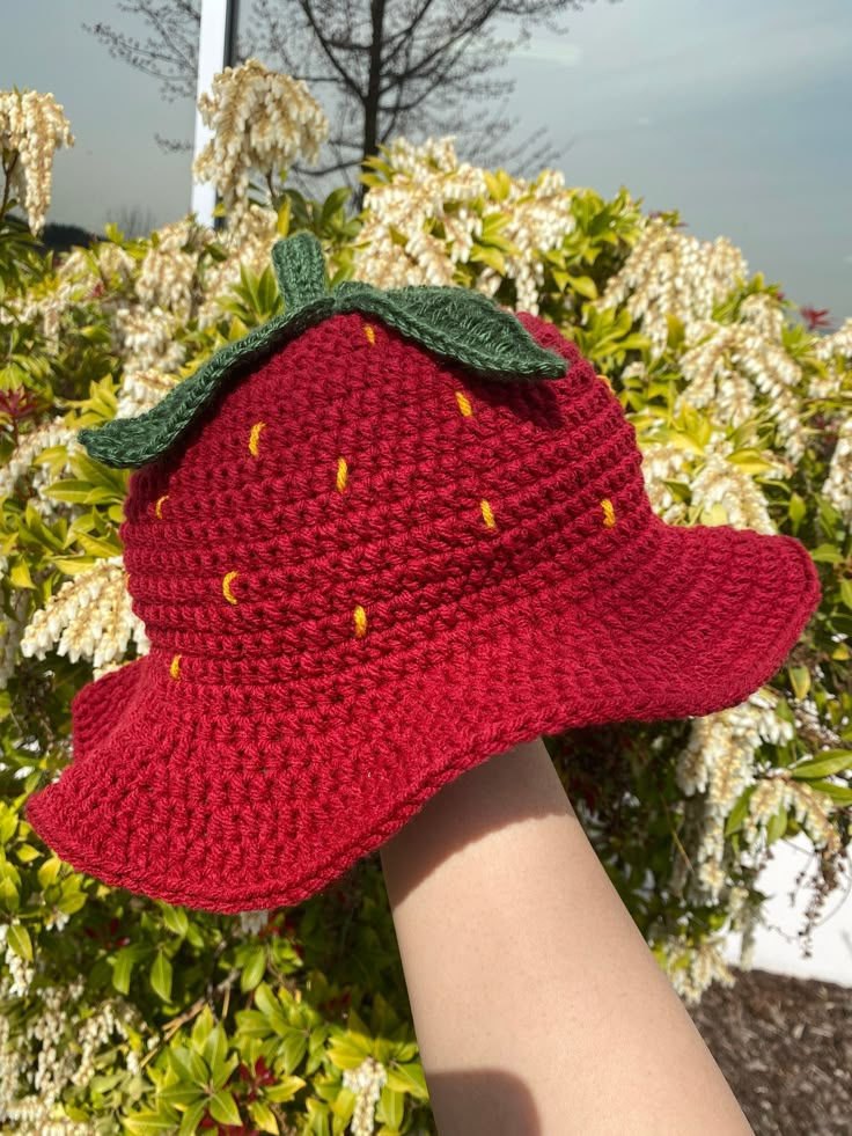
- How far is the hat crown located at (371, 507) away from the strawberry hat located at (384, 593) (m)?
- 0.033 metres
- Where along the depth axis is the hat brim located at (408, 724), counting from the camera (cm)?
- 35.5 centimetres
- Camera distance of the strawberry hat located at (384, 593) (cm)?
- 36.0 centimetres
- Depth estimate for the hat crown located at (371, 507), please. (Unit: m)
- 0.356 metres
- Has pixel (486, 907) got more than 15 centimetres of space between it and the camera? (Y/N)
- Y
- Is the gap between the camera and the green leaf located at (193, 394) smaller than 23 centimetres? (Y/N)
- N
